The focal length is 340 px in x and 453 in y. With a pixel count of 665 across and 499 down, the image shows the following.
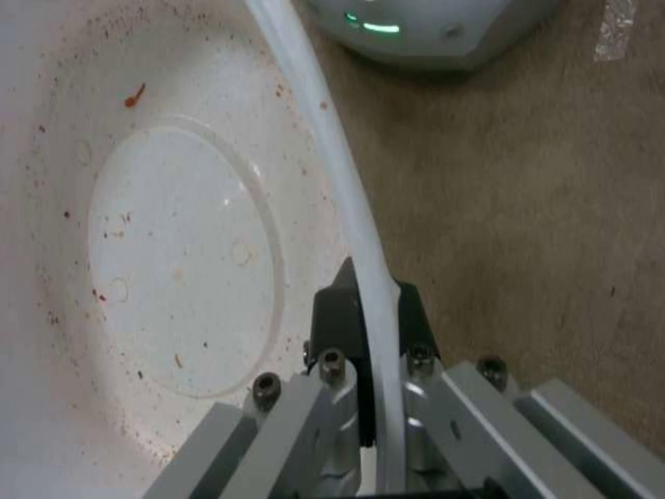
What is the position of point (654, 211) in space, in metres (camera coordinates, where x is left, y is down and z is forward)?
(-0.538, -0.046, 0.556)

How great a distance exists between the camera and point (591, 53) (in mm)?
571

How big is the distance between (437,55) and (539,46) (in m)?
0.209

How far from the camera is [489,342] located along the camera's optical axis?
2.117 ft

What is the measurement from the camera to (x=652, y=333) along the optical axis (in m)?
0.555

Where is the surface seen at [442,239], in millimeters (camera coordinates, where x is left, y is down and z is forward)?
(-226, -13, 688)

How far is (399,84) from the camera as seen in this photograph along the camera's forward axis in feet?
2.343

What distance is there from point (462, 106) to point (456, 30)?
188mm

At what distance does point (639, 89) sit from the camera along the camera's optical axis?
552mm

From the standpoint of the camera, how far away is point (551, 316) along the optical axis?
1.989ft

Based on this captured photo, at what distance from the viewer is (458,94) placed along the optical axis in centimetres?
66.5

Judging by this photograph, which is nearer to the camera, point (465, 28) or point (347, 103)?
point (465, 28)

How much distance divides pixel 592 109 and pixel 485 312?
32.2 centimetres

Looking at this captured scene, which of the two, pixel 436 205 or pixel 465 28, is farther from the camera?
pixel 436 205

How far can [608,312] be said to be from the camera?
1.886 feet

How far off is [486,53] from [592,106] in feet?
0.676
